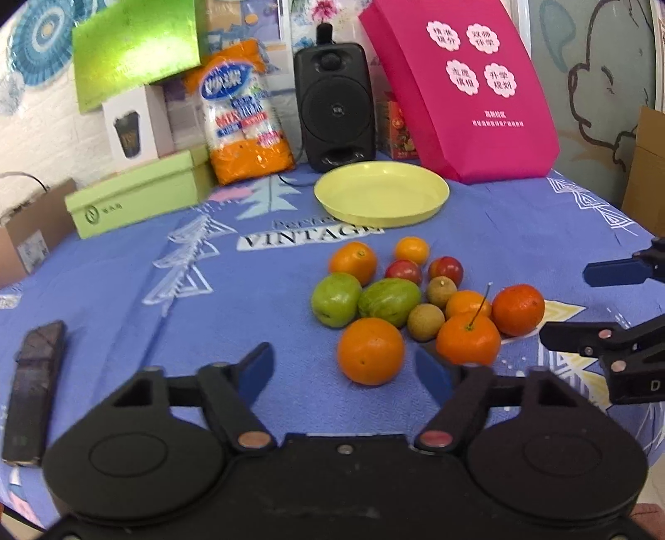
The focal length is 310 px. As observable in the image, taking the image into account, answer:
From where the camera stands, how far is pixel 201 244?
1.185ft

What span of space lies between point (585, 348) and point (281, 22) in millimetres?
667

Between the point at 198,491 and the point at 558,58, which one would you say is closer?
the point at 198,491

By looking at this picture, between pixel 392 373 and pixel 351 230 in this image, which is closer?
pixel 392 373

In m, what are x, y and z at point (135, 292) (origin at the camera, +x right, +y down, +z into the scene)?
(-0.232, 0.021, 0.288)

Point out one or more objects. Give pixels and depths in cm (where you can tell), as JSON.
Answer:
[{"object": "pink bag", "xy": [465, 91], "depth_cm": 42.6}, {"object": "empty yellow plate", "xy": [382, 193], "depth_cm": 43.3}, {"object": "black speaker", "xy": [335, 104], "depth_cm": 45.8}, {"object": "dark phone", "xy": [35, 387]}]

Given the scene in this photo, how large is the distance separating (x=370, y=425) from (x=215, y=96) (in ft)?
1.790

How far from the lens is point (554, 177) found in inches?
18.71

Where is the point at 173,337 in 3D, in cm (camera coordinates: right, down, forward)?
(-14.8, 5.5, 23.7)

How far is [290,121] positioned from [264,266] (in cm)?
40.3

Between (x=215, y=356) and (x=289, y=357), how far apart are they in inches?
2.33

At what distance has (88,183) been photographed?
518 millimetres

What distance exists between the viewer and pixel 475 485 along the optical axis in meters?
0.044

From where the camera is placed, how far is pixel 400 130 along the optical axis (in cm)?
51.0

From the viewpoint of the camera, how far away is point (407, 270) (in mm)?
251

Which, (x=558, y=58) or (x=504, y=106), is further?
(x=558, y=58)

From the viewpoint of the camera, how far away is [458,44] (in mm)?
424

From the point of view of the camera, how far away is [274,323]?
246mm
